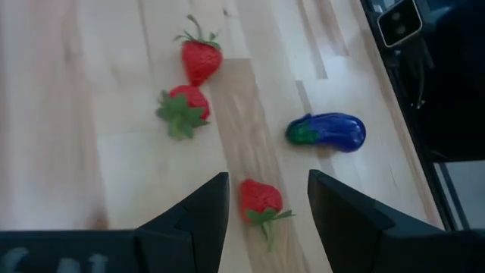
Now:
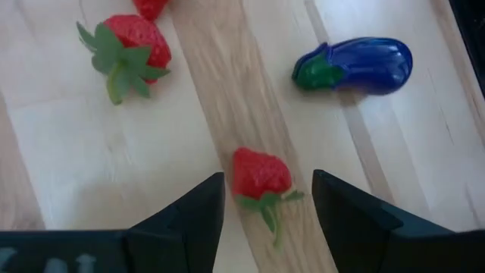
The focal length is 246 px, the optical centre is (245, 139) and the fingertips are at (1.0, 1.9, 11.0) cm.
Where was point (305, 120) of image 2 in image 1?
[292, 165]
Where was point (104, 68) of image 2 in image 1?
[170, 117]
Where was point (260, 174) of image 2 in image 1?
[262, 197]
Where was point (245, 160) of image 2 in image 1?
[250, 187]
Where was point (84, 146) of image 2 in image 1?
[143, 166]
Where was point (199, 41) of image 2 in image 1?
[225, 103]
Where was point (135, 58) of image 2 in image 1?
[192, 113]
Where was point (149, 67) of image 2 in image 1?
[199, 119]
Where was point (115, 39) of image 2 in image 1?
[184, 102]
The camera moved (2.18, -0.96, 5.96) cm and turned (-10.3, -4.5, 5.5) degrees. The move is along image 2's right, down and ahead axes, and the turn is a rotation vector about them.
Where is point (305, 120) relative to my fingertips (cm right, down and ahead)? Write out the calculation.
Match in image 1: (292, 165)
Lens distortion: small
With the camera's turn undone = (292, 165) rotated by (10.3, 4.5, -5.5) degrees = (313, 115)
Disparity in x = 313 - 305 = 8 px, too small to triangulate
Estimated depth: about 15.8 cm
Right of the camera = (x - centre x) * depth / focal length = (305 - 245) * 15.8 / 246 = 3.9 cm
Down from the camera = (y - centre y) * depth / focal length = (120 - 139) * 15.8 / 246 = -1.2 cm
Offset = (right, down, depth) - fingertips = (3.9, -1.2, 15.8) - (1.0, 1.9, 11.0) = (2.9, -3.1, 4.8) cm
Would the fingertips close on that exact spot? no
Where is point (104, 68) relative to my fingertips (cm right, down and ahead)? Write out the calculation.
Match in image 1: (170, 117)
Lens distortion: small
With the camera's turn undone = (170, 117) rotated by (10.3, 4.5, -5.5) degrees = (185, 79)
Disparity in x = 185 - 104 = 81 px
Pixels from centre = 185 - 245 = -60 px
Depth = (focal length * move right - pixels from centre * move ahead) / disparity = (246 * 2.18 - (-60) * 5.96) / 81 = (536.28 - (-357.6)) / 81 = 893.88 / 81 = 11.0 cm
Right of the camera = (x - centre x) * depth / focal length = (104 - 245) * 11.0 / 246 = -6.3 cm
Down from the camera = (y - centre y) * depth / focal length = (68 - 139) * 11.0 / 246 = -3.2 cm
Offset = (right, down, depth) - fingertips = (-6.3, -3.2, 11.0) - (1.0, 1.9, 11.0) = (-7.3, -5.1, 0.0) cm
Would the fingertips close on that exact spot? no
